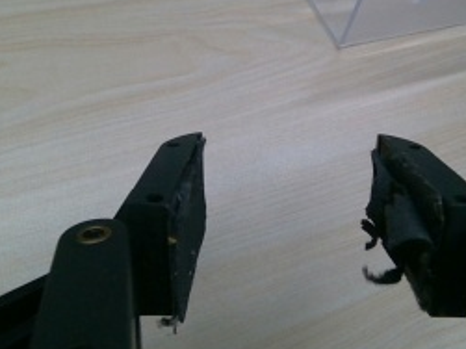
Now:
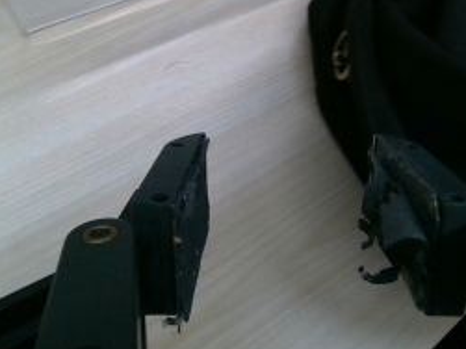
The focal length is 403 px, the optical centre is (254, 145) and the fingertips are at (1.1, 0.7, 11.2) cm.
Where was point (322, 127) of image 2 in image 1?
out of view
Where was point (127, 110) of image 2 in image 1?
[430, 126]
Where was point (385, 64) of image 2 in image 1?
out of view
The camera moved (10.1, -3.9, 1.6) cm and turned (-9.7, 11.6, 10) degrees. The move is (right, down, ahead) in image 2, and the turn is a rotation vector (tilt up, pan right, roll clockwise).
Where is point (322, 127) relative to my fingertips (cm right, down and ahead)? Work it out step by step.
Match in image 1: out of view, so can't triangulate
Depth by eye: about 21.2 cm
Right of the camera = (x - centre x) * depth / focal length = (322 - 254) * 21.2 / 403 = 3.6 cm
Down from the camera = (y - centre y) * depth / focal length = (127 - 145) * 21.2 / 403 = -0.9 cm
From the fingertips = (right, down, depth) - fingertips = (3.6, -0.9, 21.2) - (1.1, 0.7, 11.2) = (2.5, -1.6, 10.0) cm
Would closing now pinch that exact spot? no
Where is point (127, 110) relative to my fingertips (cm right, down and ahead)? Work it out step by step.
Match in image 1: (430, 126)
Lens distortion: small
With the camera's turn undone = (430, 126) rotated by (9.7, -11.6, -10) degrees = (332, 37)
Shift in x = 332 - 127 = 205 px
Pixels from centre = 332 - 254 = 78 px
Depth = (focal length * move right - pixels from centre * move ahead) / shift = (403 * 10.1 - 78 * 1.6) / 205 = (4070.3 - 124.8) / 205 = 3945.5 / 205 = 19.2 cm
Right of the camera = (x - centre x) * depth / focal length = (127 - 254) * 19.2 / 403 = -6.1 cm
Down from the camera = (y - centre y) * depth / focal length = (110 - 145) * 19.2 / 403 = -1.7 cm
From the fingertips = (right, down, depth) - fingertips = (-6.1, -1.7, 19.2) - (1.1, 0.7, 11.2) = (-7.2, -2.4, 8.0) cm
Would closing now pinch that exact spot? no
